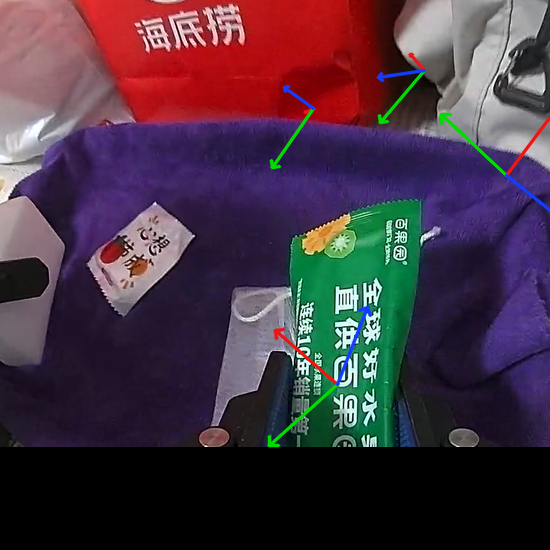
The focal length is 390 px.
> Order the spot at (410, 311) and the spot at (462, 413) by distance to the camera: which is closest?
the spot at (410, 311)
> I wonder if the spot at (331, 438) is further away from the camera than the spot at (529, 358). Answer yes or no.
no
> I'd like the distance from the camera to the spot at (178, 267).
21.7 cm
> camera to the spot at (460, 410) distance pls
12.4 cm
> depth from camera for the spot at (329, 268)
11.2 cm
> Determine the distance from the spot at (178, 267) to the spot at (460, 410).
16.2 cm
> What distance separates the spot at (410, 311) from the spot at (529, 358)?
6.4 cm
